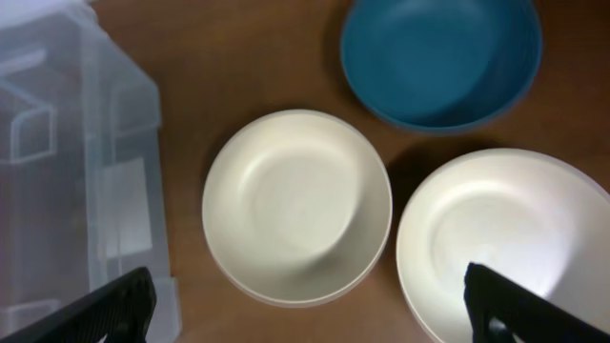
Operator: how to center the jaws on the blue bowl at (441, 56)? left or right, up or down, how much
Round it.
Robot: Right by 17 cm, up by 4 cm.
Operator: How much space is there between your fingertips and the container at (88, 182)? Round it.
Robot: 27 cm.
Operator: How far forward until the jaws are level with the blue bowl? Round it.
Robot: 33 cm.
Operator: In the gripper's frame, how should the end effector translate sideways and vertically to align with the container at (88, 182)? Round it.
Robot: Left by 19 cm, down by 5 cm.
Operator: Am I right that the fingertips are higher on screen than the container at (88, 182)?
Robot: No.
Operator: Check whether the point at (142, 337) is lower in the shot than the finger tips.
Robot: Yes.
